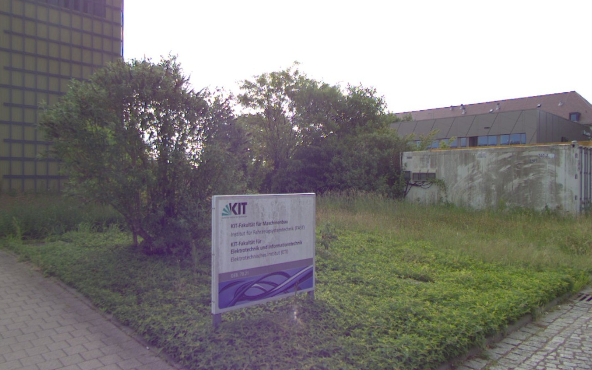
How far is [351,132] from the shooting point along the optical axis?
22.5 m

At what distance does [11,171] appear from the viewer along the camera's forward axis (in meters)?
13.7

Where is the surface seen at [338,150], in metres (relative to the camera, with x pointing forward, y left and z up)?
(20.30, -1.90, 1.54)

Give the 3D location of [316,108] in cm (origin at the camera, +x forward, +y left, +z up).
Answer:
(2210, -98, 370)

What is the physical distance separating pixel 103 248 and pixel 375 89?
804 inches

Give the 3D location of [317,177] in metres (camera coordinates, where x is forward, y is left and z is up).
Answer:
(20.27, -0.92, 0.34)

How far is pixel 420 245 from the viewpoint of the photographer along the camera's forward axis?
29.3ft

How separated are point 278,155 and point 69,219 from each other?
47.8ft

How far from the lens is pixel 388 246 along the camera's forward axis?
8700 millimetres

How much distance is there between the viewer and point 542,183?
15368mm

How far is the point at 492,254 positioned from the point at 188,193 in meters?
5.36

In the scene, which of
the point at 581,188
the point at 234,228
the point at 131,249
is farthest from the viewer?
the point at 581,188

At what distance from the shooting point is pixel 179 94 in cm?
623

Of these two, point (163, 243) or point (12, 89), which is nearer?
point (163, 243)

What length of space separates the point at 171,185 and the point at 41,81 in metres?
11.5

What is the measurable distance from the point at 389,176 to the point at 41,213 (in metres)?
14.6

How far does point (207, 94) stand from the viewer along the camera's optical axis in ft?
23.8

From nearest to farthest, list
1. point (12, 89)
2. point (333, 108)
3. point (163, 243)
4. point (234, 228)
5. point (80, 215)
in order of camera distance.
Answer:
point (234, 228), point (163, 243), point (80, 215), point (12, 89), point (333, 108)

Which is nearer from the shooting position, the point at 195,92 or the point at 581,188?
the point at 195,92

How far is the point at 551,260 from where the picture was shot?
299 inches

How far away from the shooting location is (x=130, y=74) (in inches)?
222

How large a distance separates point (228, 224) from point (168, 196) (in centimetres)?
326

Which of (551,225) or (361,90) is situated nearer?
(551,225)
